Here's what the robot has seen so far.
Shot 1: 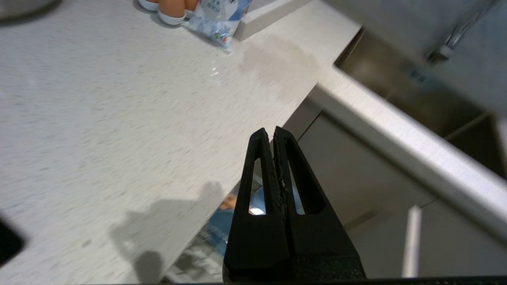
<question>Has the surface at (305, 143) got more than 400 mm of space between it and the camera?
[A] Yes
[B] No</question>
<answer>[A] Yes</answer>
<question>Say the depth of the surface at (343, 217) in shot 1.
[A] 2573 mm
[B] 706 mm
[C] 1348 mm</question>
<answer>[B] 706 mm</answer>
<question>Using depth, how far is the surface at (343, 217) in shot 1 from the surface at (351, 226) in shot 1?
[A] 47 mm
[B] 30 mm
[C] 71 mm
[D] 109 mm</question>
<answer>[A] 47 mm</answer>
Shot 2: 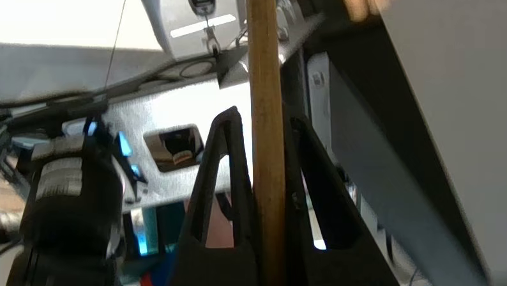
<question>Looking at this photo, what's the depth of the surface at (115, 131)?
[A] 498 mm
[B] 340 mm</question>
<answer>[B] 340 mm</answer>
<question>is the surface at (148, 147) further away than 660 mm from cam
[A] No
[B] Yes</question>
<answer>[A] No</answer>
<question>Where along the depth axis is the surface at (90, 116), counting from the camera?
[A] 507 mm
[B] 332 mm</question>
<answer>[B] 332 mm</answer>
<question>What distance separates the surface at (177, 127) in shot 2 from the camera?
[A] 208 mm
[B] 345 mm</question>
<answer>[B] 345 mm</answer>
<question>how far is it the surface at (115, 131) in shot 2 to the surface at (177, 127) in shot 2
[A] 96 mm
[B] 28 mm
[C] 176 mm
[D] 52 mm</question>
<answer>[D] 52 mm</answer>
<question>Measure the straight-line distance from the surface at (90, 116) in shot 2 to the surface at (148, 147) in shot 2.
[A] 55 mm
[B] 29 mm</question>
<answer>[A] 55 mm</answer>
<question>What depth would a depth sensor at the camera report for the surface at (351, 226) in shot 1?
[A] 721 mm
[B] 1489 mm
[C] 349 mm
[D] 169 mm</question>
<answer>[A] 721 mm</answer>
